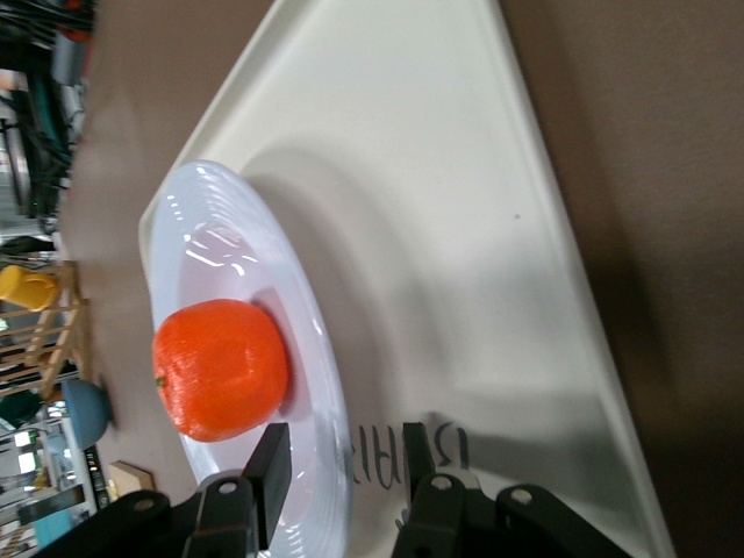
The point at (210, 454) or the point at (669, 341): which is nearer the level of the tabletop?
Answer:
The point at (669, 341)
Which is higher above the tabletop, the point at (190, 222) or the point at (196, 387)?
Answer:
The point at (196, 387)
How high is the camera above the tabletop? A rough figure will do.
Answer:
5 in
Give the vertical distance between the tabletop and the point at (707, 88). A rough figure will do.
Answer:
0 in
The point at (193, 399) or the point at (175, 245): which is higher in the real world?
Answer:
The point at (193, 399)
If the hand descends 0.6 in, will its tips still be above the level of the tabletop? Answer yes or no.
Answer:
Yes
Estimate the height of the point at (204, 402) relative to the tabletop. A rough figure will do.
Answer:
2 in
